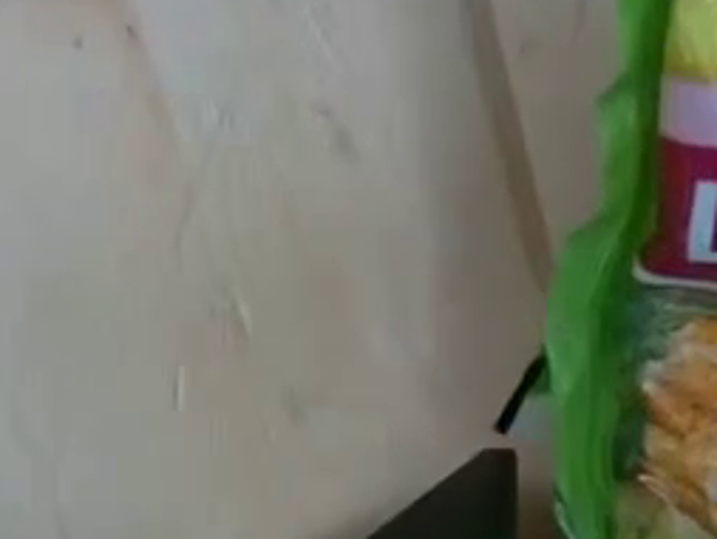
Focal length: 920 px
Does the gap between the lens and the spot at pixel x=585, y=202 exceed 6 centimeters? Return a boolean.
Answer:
true
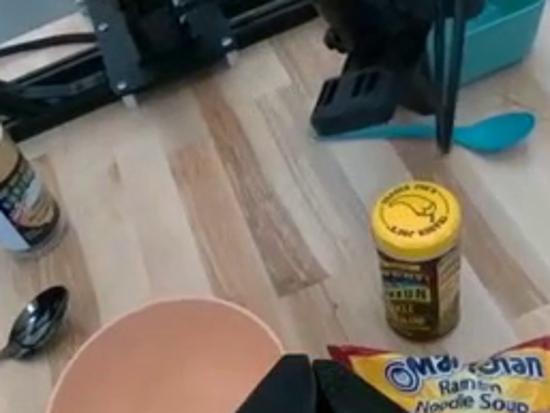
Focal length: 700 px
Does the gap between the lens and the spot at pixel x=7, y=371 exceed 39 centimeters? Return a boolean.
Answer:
true
